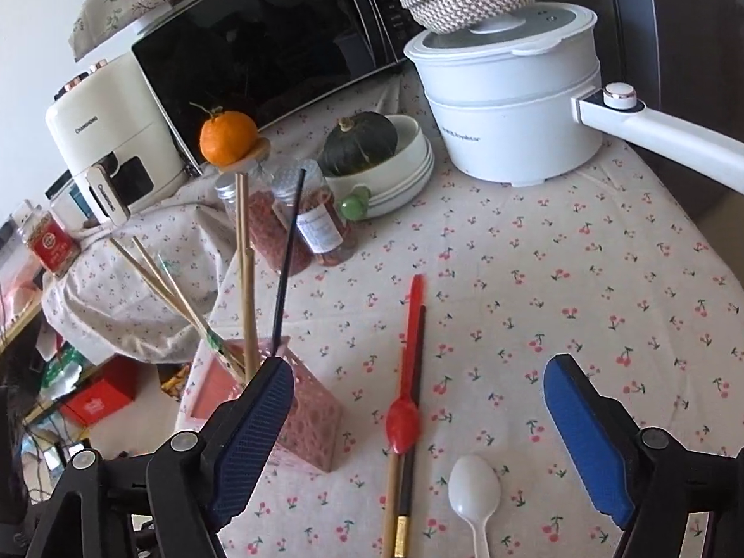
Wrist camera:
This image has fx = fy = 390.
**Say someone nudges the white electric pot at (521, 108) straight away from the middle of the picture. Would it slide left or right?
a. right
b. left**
a

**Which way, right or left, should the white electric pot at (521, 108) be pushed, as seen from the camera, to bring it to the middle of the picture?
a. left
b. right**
a

